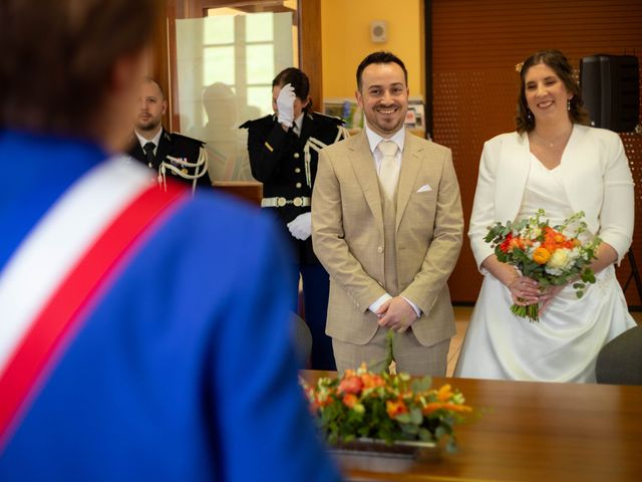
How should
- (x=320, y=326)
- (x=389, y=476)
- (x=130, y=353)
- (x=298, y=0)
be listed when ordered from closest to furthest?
1. (x=130, y=353)
2. (x=389, y=476)
3. (x=320, y=326)
4. (x=298, y=0)

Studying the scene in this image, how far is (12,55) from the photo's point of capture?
0.63m

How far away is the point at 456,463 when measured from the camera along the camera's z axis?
185 cm

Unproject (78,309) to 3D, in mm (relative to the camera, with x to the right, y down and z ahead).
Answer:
(-173, 49, 608)

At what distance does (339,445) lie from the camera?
76.0 inches

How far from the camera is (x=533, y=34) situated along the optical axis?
283 inches

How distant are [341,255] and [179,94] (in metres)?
3.35

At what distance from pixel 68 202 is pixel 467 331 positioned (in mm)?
3002

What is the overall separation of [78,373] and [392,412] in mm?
1347

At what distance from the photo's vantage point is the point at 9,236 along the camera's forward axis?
624 mm

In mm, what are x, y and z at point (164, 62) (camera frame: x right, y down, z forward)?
(-1127, -1278, 6105)

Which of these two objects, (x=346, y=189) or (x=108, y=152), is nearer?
(x=108, y=152)

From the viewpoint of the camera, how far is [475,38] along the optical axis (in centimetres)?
728

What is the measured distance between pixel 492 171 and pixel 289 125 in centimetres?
127

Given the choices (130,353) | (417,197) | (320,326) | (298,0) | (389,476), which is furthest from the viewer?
(298,0)

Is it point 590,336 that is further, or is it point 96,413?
point 590,336

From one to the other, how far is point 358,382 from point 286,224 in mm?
2447

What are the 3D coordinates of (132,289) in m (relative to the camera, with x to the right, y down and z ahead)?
(-0.13, 0.03, 0.61)

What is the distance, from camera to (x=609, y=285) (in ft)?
11.2

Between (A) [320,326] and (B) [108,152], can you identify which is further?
(A) [320,326]

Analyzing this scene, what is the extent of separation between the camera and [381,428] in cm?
189

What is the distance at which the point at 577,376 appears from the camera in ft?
10.9

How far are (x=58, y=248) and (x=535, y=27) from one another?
7084 mm
